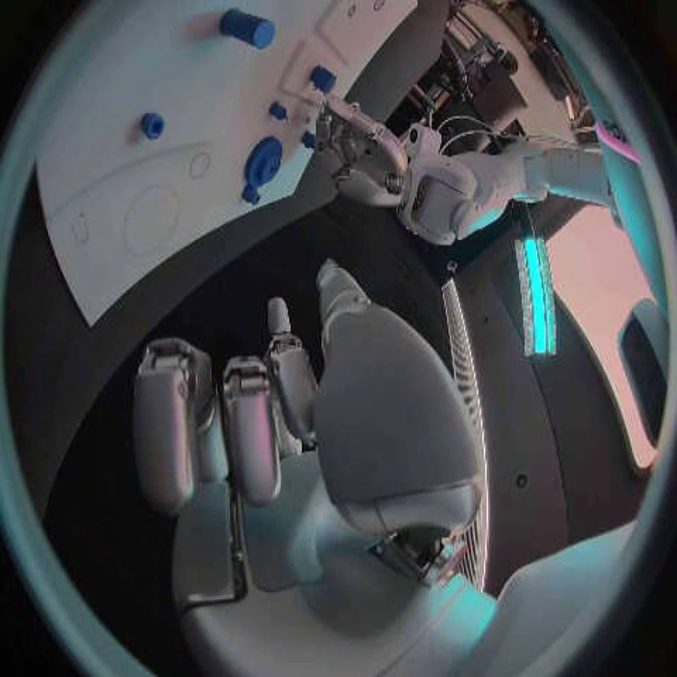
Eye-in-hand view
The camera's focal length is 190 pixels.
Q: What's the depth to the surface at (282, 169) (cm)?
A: Approximately 26.7 cm.
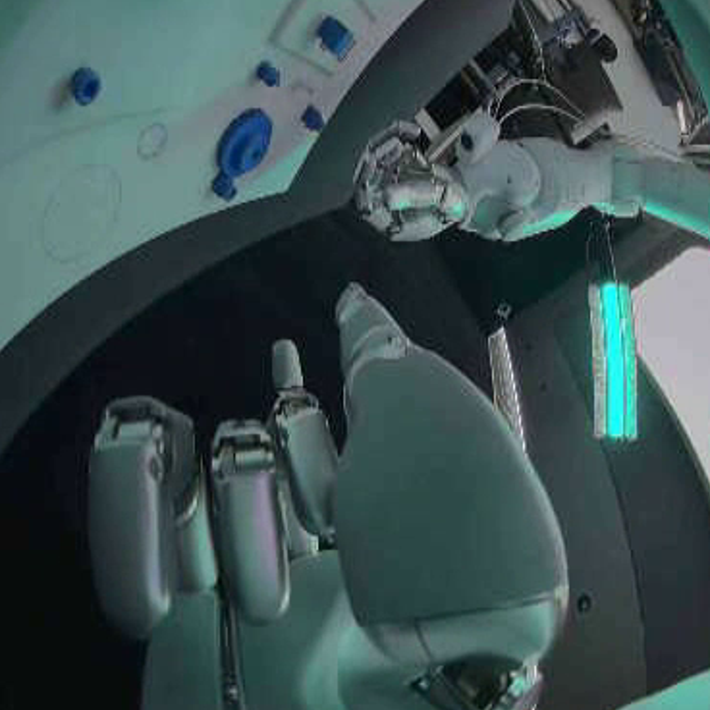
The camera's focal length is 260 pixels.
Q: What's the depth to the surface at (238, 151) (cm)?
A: Approximately 20.7 cm.
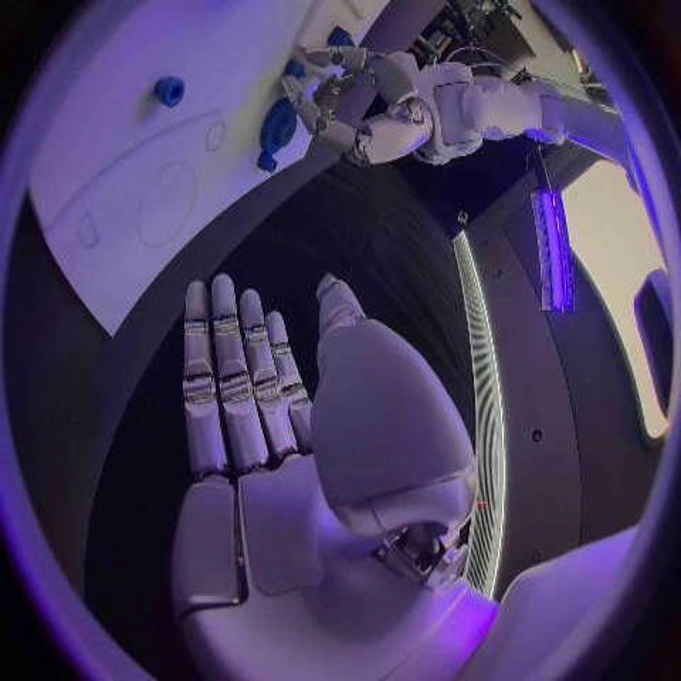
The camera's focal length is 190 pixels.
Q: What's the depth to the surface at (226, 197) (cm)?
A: Approximately 18.3 cm.
